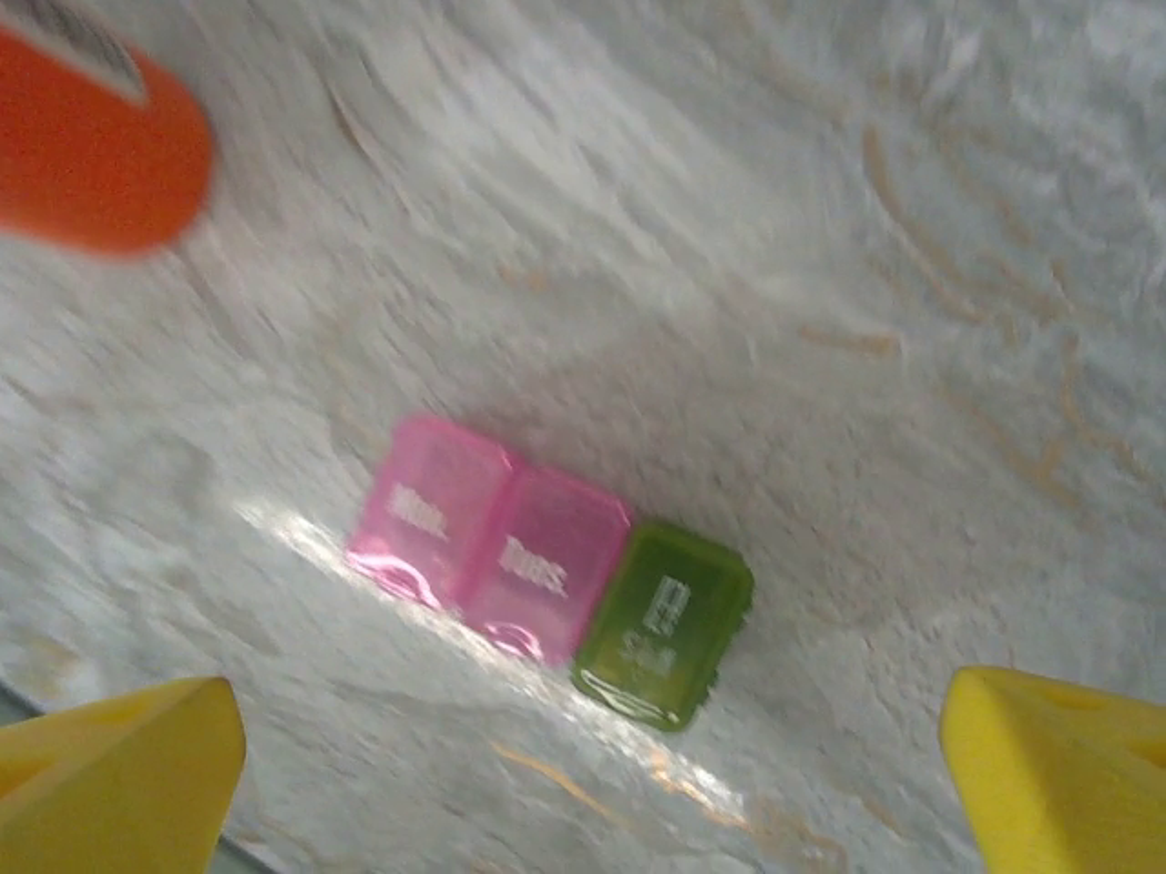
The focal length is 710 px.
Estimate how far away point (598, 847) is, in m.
0.177
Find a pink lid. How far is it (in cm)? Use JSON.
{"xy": [443, 474], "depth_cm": 16.0}
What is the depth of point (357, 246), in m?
0.182
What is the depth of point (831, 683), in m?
0.170
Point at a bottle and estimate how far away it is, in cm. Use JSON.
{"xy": [106, 146], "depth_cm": 15.2}
